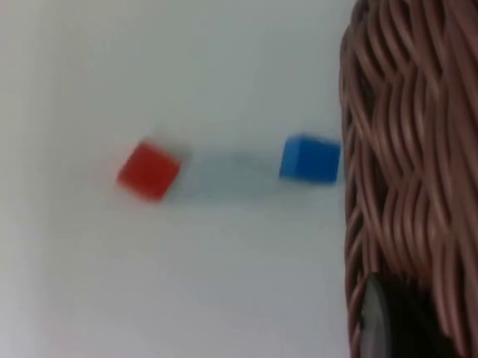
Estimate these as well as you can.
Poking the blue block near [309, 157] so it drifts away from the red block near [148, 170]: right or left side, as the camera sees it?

Left

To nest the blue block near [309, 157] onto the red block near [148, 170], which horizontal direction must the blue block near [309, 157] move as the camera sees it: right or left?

Left

